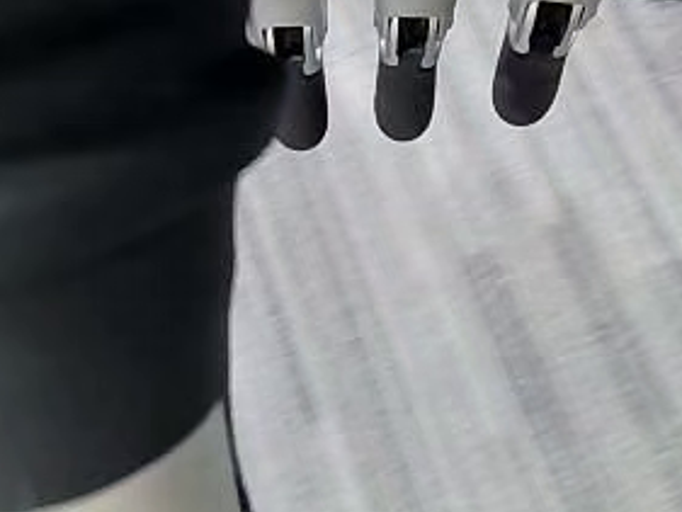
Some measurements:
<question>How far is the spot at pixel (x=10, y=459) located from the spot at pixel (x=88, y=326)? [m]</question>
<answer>Approx. 0.014 meters</answer>
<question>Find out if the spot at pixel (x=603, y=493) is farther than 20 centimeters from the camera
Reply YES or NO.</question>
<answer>YES</answer>
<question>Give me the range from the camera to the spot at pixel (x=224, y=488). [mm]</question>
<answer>Approx. 83 millimeters</answer>
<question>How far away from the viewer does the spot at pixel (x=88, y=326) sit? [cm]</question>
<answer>Approx. 6.2 centimeters</answer>
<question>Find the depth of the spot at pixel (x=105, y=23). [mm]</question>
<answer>Approx. 51 millimeters</answer>
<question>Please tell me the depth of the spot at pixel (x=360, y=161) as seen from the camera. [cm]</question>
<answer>Approx. 59.3 centimeters</answer>
